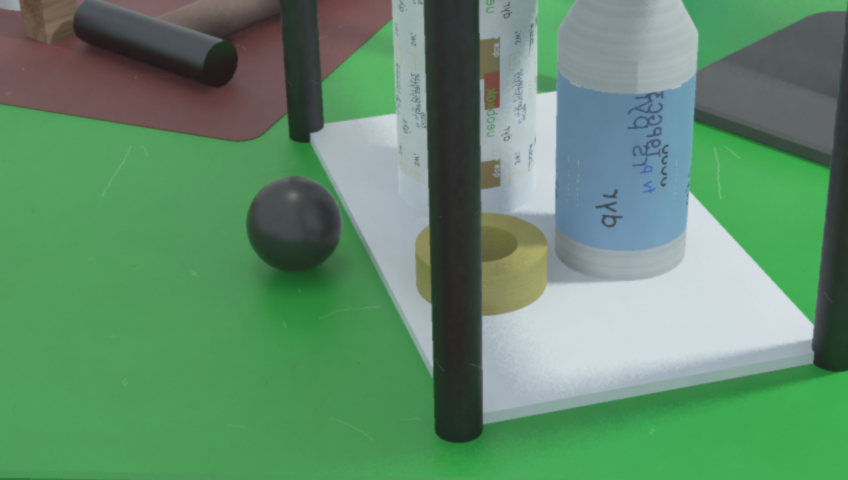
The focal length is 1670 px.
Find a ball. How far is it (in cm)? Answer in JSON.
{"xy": [294, 224], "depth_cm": 72.1}
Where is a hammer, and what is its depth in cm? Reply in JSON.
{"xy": [174, 35], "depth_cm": 93.0}
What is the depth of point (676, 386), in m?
0.66
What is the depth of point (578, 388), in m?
0.65
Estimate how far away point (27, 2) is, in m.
0.99
